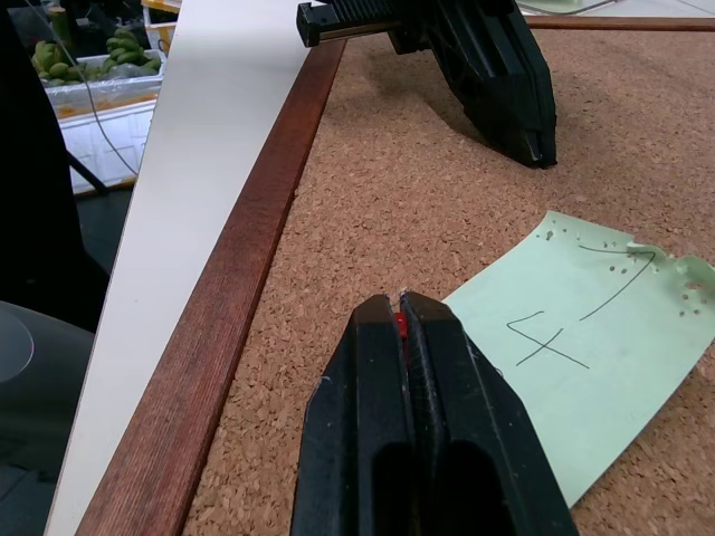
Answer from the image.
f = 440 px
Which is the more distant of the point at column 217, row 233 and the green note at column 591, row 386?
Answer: The point at column 217, row 233.
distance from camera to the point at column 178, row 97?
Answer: 216 millimeters.
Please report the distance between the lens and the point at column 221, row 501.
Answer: 84 millimeters.
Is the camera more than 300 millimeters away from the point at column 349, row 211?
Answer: Nope.
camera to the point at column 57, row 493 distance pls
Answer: 90 millimeters.
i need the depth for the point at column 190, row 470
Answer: 86 millimeters.
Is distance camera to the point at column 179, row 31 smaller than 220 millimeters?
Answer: Nope.
